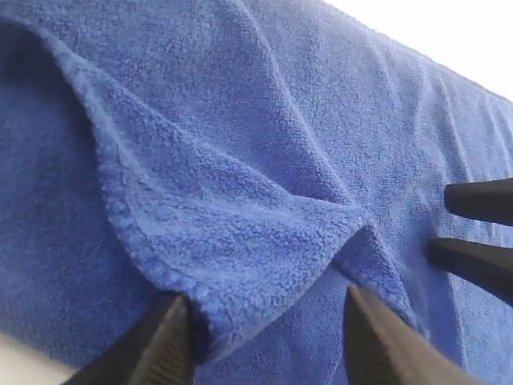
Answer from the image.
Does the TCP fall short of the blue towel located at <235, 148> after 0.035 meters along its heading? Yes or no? yes
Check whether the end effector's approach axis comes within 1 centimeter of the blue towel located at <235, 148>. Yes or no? no
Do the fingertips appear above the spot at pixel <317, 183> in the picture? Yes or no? no
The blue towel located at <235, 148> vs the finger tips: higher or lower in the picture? higher
